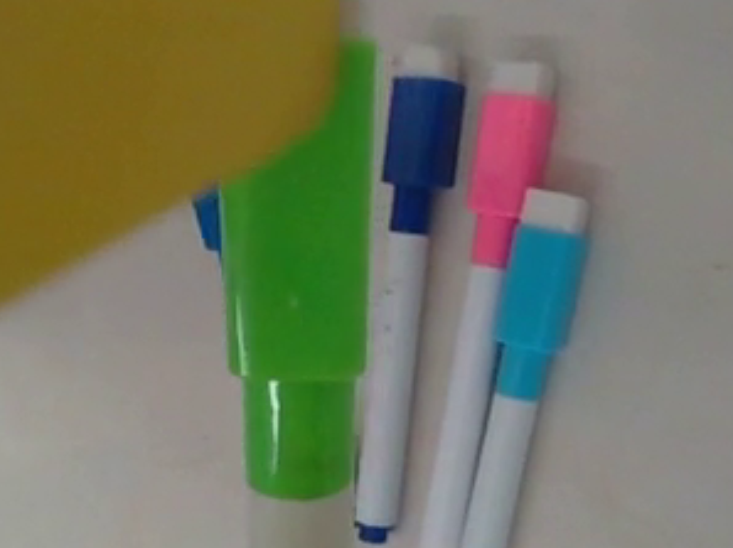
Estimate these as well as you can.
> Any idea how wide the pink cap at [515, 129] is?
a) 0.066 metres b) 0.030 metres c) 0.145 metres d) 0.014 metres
d) 0.014 metres
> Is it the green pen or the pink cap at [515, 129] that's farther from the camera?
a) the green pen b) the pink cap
b) the pink cap
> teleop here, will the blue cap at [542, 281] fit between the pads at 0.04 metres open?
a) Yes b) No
a) Yes
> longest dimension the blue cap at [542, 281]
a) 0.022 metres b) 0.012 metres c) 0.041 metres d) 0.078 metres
c) 0.041 metres
